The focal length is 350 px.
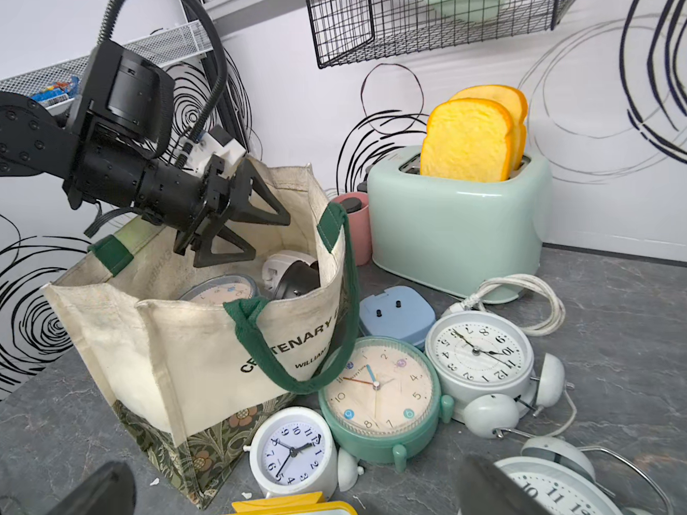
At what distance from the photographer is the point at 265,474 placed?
32.2 centimetres

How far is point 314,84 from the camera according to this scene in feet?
2.409

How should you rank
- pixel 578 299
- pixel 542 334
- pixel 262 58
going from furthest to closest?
pixel 262 58, pixel 578 299, pixel 542 334

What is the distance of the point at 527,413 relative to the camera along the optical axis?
0.380 m

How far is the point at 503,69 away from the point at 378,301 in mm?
367

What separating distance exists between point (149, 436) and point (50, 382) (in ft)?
0.960

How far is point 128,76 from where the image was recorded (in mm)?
276

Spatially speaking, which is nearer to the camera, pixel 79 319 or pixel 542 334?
pixel 79 319

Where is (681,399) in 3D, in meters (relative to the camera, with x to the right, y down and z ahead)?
(0.319, 0.129, 0.376)

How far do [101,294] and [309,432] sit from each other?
240 mm

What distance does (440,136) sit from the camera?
469mm

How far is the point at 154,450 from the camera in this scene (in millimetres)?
372

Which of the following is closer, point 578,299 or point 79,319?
point 79,319

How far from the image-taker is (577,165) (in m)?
0.566

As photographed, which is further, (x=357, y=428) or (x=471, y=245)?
(x=471, y=245)

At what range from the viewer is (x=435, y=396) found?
0.347m

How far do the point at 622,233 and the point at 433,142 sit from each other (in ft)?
1.062

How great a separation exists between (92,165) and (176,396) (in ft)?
0.658

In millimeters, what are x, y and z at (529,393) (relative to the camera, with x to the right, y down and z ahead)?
(181, 127, 368)

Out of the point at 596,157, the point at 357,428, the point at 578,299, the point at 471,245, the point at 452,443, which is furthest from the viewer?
the point at 596,157

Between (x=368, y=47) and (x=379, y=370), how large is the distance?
45.4 cm

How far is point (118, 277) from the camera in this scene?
0.346 meters

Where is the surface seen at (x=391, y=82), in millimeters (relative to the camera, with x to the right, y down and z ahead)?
(79, -289, 656)
